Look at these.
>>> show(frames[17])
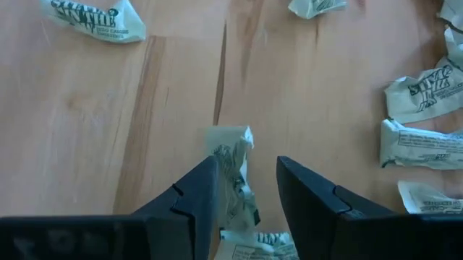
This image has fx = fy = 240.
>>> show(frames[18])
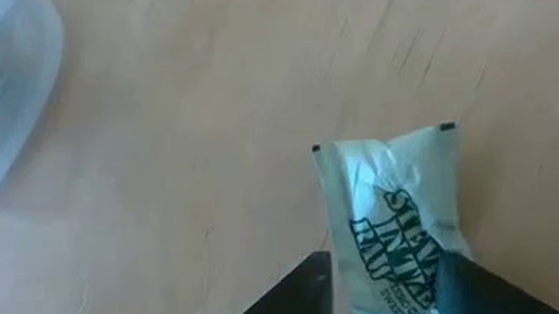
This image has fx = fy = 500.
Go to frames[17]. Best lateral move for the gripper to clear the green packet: right.
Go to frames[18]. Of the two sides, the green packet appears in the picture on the right.
